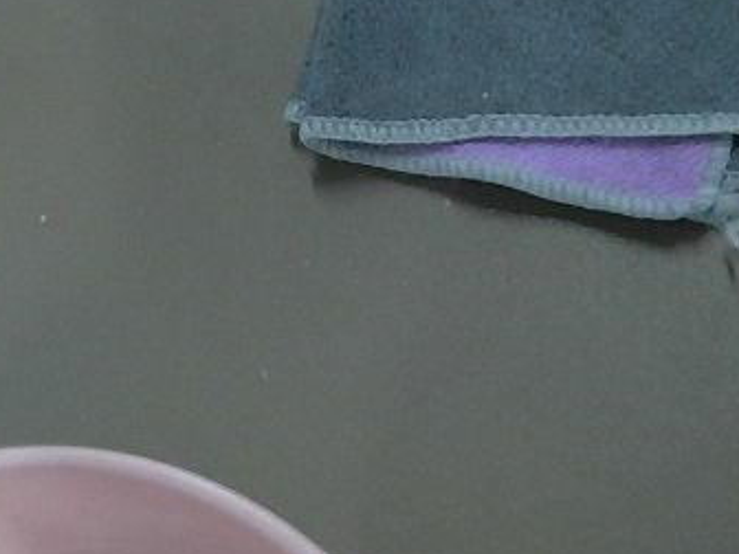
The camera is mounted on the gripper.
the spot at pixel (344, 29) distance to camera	27 centimetres
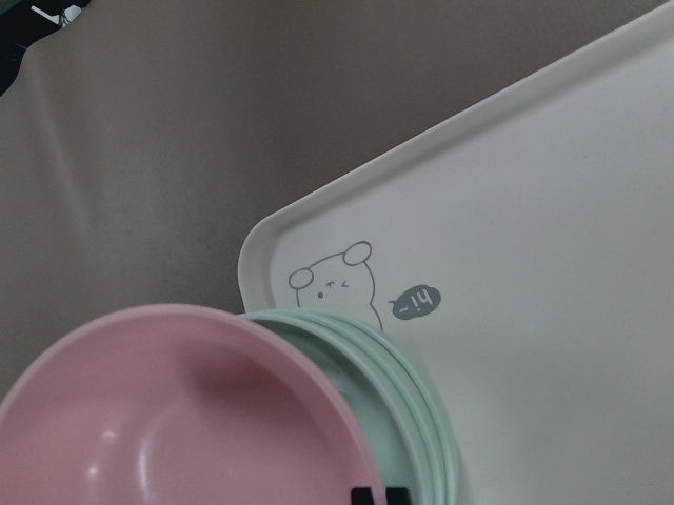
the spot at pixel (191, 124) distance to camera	36 centimetres
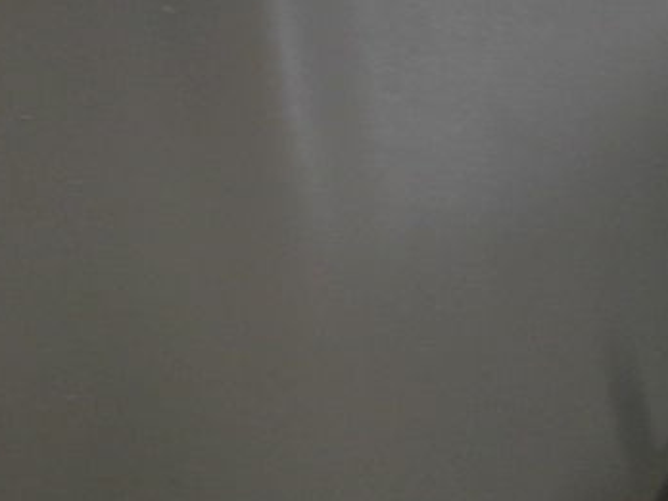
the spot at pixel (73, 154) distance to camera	39 centimetres
